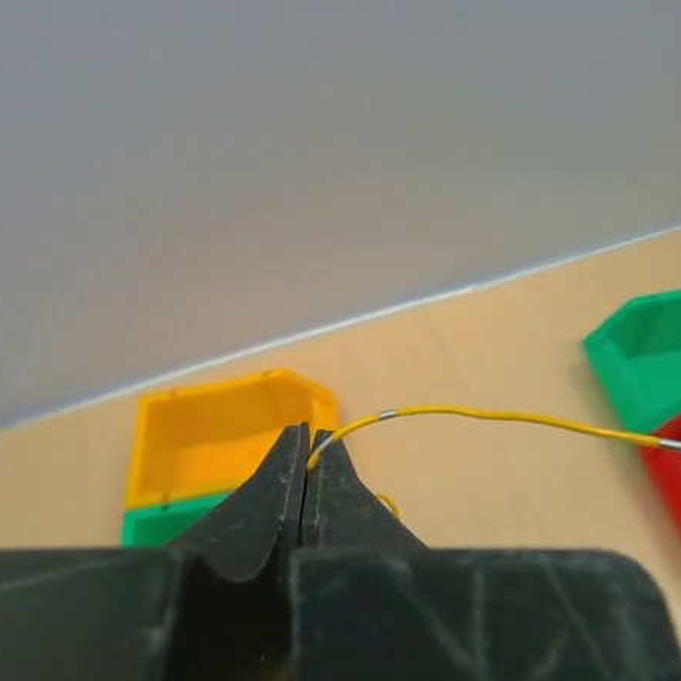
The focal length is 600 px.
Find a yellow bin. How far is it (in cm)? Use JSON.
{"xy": [205, 438], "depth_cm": 59.5}
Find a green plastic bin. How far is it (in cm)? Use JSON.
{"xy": [680, 347], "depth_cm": 58.3}
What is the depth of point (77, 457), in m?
0.618
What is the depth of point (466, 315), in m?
0.668
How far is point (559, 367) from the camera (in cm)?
60.3
